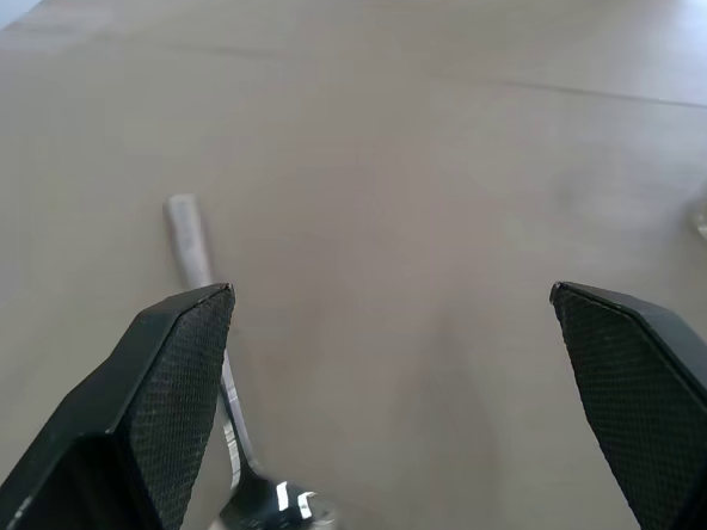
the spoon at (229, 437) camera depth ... 12.3 centimetres
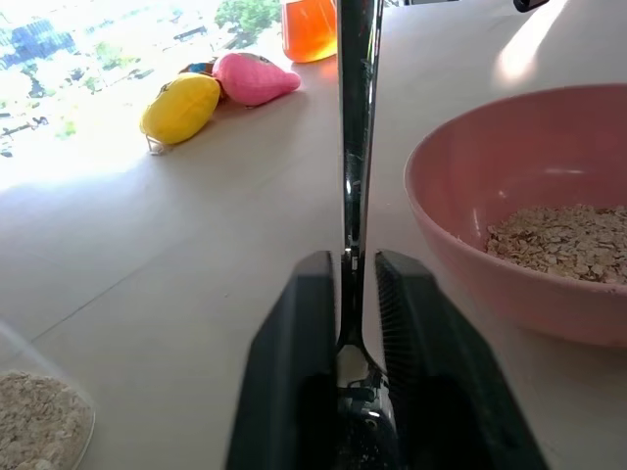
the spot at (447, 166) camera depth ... 17.9 centimetres
